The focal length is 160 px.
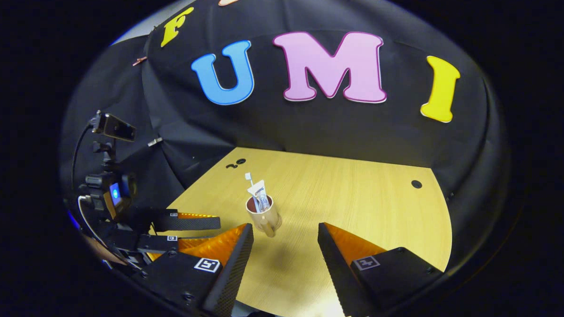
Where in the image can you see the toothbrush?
(249, 177)

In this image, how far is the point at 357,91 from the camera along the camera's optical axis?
0.430 metres

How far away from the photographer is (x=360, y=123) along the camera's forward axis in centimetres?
50.9

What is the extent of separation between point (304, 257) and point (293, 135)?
549 mm

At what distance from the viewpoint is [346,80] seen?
415 mm

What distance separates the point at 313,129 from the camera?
2.021 feet

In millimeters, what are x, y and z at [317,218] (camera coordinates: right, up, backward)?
(112, -211, -432)

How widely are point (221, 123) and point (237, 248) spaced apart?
789mm

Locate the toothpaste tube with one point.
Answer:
(259,195)

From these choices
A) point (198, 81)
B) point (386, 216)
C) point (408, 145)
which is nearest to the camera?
point (386, 216)

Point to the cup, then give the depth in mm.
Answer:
[263, 216], 359 mm

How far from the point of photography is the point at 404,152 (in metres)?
0.502

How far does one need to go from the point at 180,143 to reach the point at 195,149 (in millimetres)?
123

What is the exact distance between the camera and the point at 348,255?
77mm

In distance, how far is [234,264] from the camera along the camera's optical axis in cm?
7.1

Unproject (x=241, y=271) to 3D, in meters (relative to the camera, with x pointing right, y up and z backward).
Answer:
(-0.030, -0.096, -0.081)

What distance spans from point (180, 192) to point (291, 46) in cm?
122.3

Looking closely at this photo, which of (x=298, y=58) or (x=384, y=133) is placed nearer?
(x=298, y=58)

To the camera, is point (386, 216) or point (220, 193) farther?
point (220, 193)

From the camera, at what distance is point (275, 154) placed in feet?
2.643
